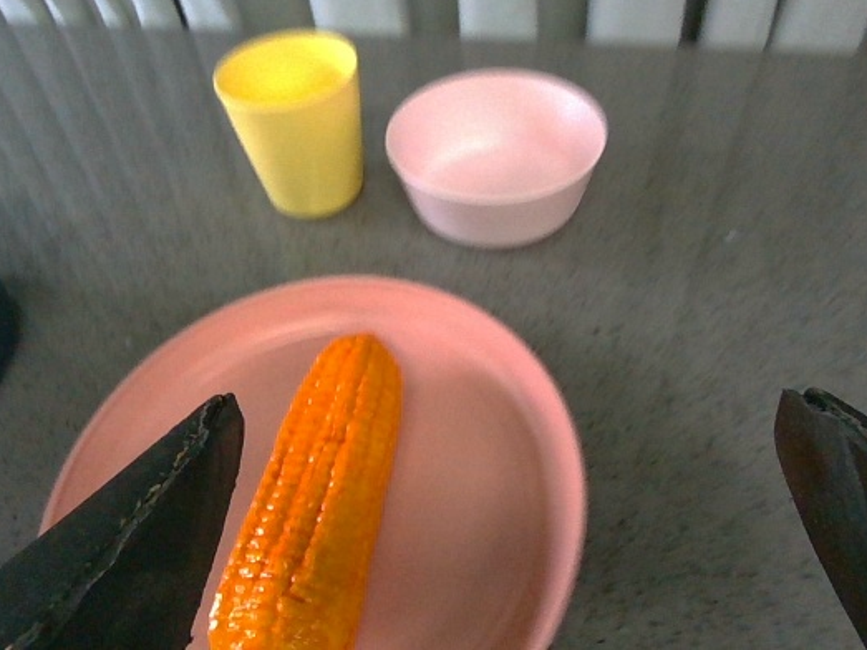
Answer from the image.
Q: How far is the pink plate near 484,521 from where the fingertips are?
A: around 6.8 inches
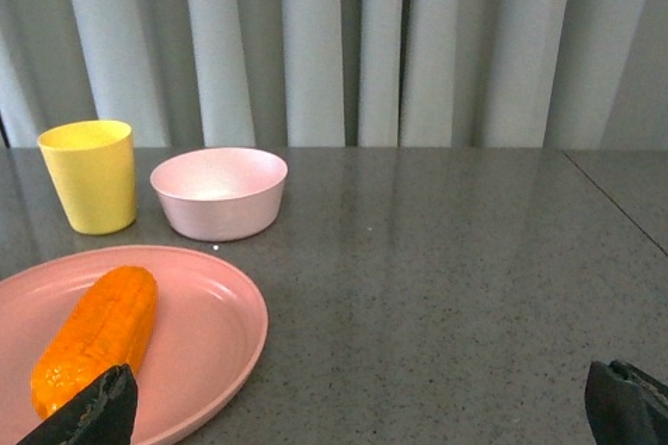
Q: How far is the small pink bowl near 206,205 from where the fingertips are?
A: around 14.5 inches
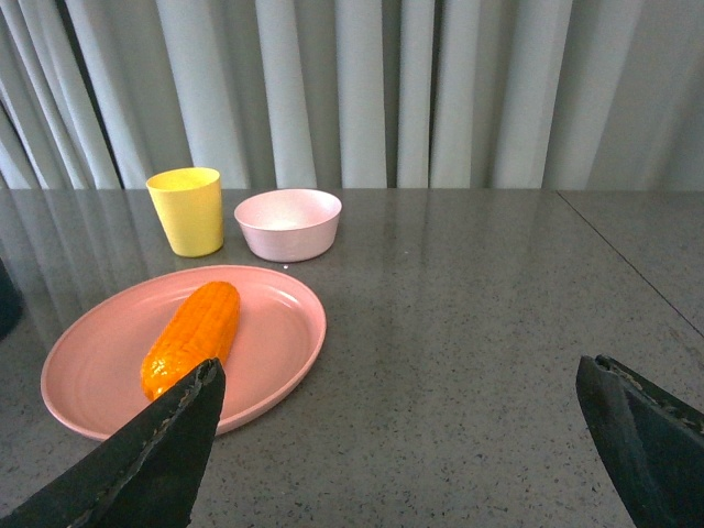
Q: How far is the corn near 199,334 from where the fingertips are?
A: around 9.0 inches
